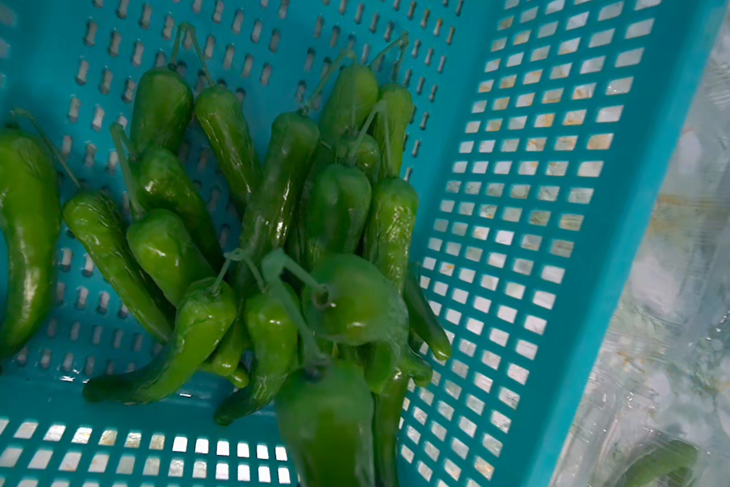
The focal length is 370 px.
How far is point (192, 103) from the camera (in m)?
0.159
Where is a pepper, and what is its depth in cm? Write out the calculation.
Pixel: (15, 157)
Edges: (11, 357), (22, 131)
Span in the image = √((22 − 11)² + (357 − 131)²) = 226 px
Actual span ≈ 8.8 cm
Depth = focal length × actual span / span in the image = 370 × 8.8 / 226 = 14.4 cm
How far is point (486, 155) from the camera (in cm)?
19.2
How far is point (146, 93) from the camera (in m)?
0.150
